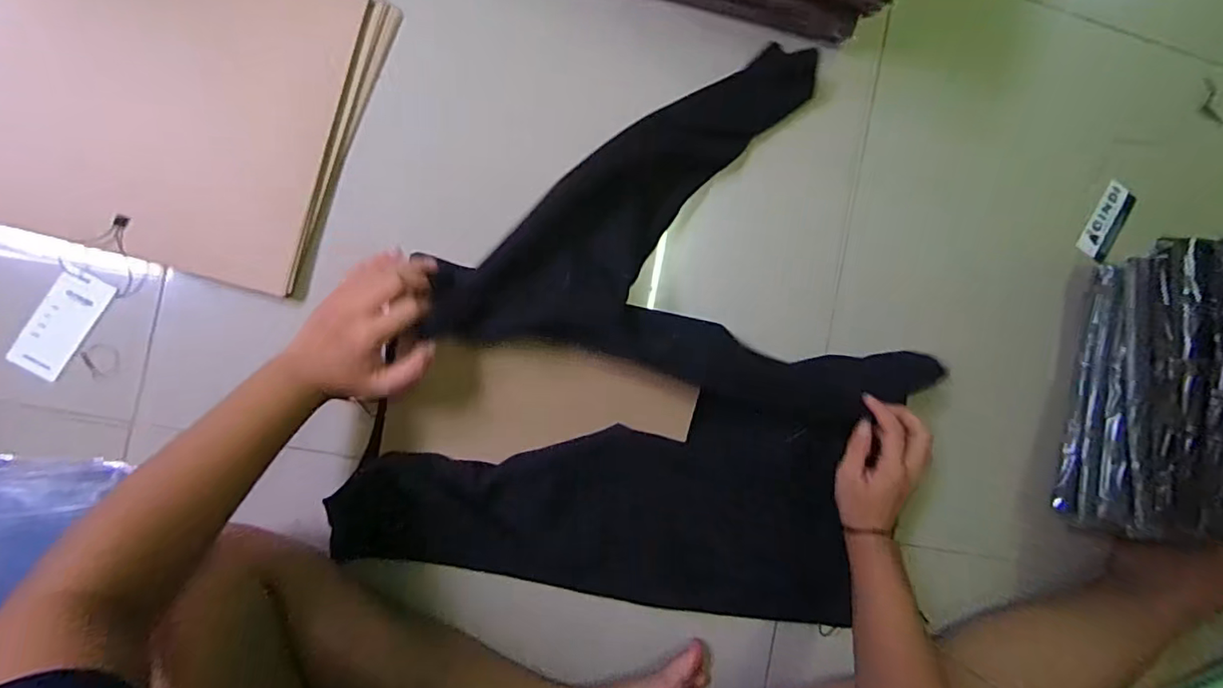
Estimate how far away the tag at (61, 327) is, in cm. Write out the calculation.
Edges: (94, 276), (27, 371)
Real size ~ 9.3 cm
Apparent size = sqrt((94 - 27)**2 + (371 - 276)**2) = 116 px
Focal length ~ 550 px
Depth = focal length * real size / apparent size = 550 * 9.3 / 116 = 44.1 cm
